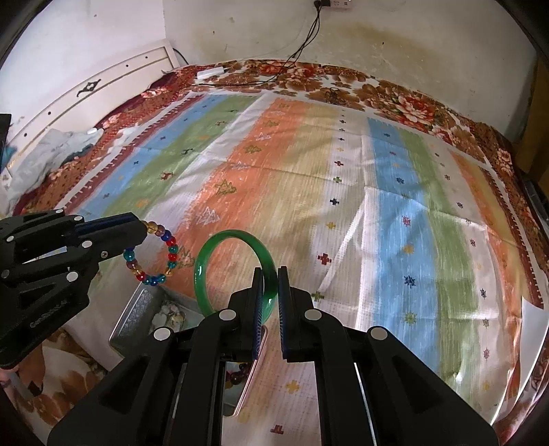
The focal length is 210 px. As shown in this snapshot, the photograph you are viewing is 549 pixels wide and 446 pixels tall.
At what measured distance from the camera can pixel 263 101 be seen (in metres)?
0.63

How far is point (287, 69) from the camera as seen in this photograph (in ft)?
2.63

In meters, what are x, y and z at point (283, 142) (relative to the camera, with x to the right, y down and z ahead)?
(0.023, -0.191, 0.464)

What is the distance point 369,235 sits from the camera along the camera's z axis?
0.31 m

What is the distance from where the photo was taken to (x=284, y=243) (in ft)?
0.98

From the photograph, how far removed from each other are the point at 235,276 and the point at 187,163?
0.917 feet

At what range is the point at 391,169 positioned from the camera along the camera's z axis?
41.3 centimetres

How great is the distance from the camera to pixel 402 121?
2.000 ft

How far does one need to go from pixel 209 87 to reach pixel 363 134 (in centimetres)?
68.3

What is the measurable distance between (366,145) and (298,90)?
425mm

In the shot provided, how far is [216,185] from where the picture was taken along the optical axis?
0.37m

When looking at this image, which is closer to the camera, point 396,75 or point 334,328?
point 334,328

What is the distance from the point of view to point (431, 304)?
230 millimetres

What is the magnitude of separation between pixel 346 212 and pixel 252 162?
213 millimetres

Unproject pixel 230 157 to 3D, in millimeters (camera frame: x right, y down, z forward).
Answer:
(-91, -142, 426)

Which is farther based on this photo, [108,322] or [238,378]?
[108,322]

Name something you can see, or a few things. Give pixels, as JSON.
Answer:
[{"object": "bangle", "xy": [206, 271]}, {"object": "beads", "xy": [172, 256]}]

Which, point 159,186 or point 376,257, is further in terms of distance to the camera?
point 159,186
